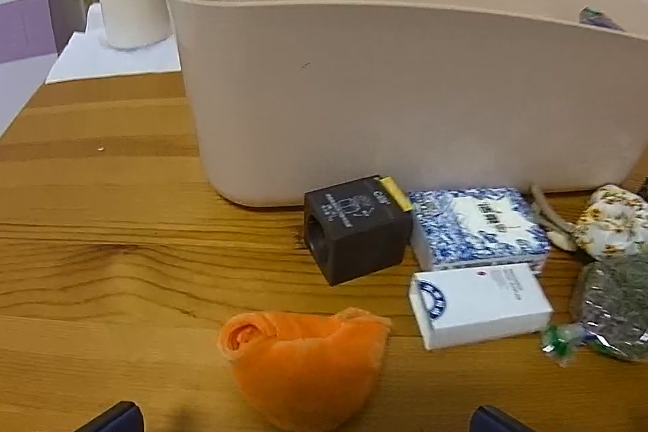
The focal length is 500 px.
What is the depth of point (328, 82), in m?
0.189
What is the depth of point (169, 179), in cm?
27.7
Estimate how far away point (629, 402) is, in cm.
19.3
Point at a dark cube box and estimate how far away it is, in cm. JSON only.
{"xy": [358, 225], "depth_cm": 21.2}
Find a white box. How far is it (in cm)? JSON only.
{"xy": [461, 306], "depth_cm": 20.7}
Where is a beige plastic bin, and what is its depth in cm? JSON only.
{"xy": [428, 56], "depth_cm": 18.1}
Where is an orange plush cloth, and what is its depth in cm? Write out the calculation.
Position in the image: (305, 370)
Edges: (233, 375), (379, 369)
Apparent span = √((379 - 233)² + (375 - 369)²) = 146 px
Actual span ≈ 5.4 cm
Depth = focal length × actual span / apparent span = 500 × 5.4 / 146 = 18.5 cm
